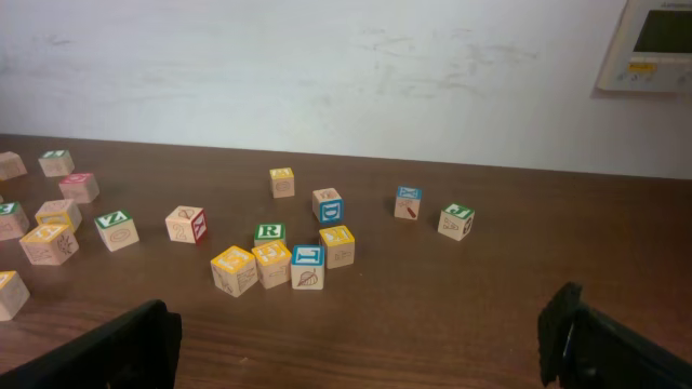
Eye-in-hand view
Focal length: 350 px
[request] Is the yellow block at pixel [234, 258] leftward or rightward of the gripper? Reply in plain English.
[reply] To bring the tool in line with the yellow block at pixel [234, 258], nudge it left.
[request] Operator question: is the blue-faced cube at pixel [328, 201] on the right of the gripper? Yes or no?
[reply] No.
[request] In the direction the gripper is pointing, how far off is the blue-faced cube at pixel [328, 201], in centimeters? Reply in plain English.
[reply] Projected onto the approach axis, the distance from the fingertips to the blue-faced cube at pixel [328, 201] comes to 32.2 centimeters.
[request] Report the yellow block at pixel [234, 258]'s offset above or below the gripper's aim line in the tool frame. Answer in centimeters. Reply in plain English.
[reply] The TCP, moving up or down in the tool frame to center on the yellow block at pixel [234, 258], needs to go 12.3 centimeters down.
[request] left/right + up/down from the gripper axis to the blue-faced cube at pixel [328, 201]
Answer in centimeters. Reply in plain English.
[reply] The sideways and vertical offset from the gripper's axis to the blue-faced cube at pixel [328, 201] is 2.1 centimeters to the left and 11.9 centimeters down.
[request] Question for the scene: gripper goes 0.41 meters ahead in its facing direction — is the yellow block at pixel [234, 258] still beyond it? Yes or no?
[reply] No.
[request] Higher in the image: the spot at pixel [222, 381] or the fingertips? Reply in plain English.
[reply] The fingertips are higher in the image.
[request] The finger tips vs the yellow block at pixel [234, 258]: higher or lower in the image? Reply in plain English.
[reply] In the image, the finger tips appear lower than the yellow block at pixel [234, 258].
